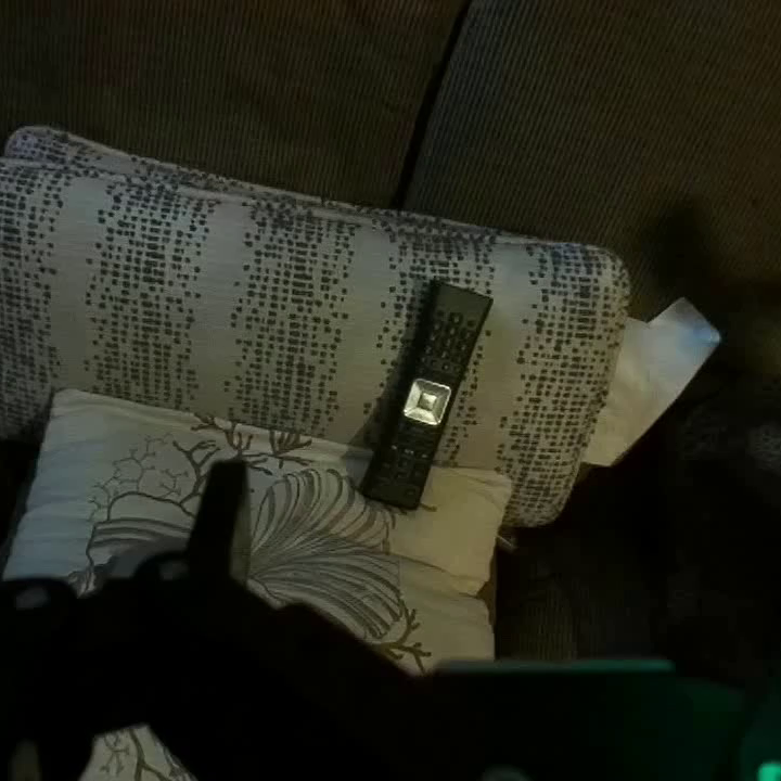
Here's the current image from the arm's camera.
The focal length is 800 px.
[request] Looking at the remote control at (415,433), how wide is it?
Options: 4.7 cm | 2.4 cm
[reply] 4.7 cm
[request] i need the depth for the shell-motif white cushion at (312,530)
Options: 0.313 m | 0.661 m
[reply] 0.661 m
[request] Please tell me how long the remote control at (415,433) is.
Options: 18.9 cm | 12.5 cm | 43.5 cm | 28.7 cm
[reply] 18.9 cm
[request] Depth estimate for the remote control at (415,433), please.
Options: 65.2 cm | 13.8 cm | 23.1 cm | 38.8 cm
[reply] 65.2 cm
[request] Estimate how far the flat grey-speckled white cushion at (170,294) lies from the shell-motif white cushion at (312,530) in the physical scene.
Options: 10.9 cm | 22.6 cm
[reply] 22.6 cm
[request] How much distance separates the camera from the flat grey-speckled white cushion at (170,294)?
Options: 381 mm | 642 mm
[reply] 642 mm
